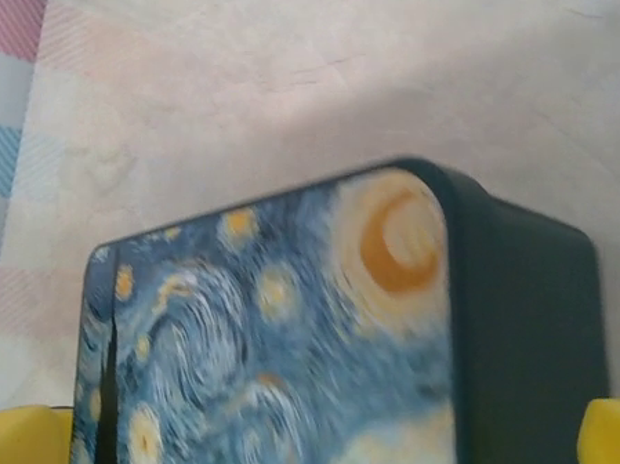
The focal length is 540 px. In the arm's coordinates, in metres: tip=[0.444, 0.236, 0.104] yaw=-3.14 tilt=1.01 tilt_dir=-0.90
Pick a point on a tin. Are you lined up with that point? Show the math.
Tin: at (330, 365)
Spot straight below the gripper: (374, 425)
Gap right in the image ≈ -0.012 m
Gap up in the image ≈ 0.012 m
Image right, in the arm's axes = (cos(yaw), sin(yaw)) = (cos(-3.14), sin(-3.14)) = (-1.000, -0.002)
Image up, in the arm's axes = (-sin(yaw), cos(yaw)) = (0.002, -1.000)
Move = gap right · image right + gap up · image up = -0.012 · (-1.000, -0.002) + 0.012 · (0.002, -1.000) = (0.012, -0.012) m
Goal = tip + move = (0.444, 0.236) + (0.012, -0.012) = (0.456, 0.224) m
Length of the move = √(0.012² + (-0.012)²) = 0.017 m
Lined up (within 0.02 m)? 0.017 < 0.02, so yes
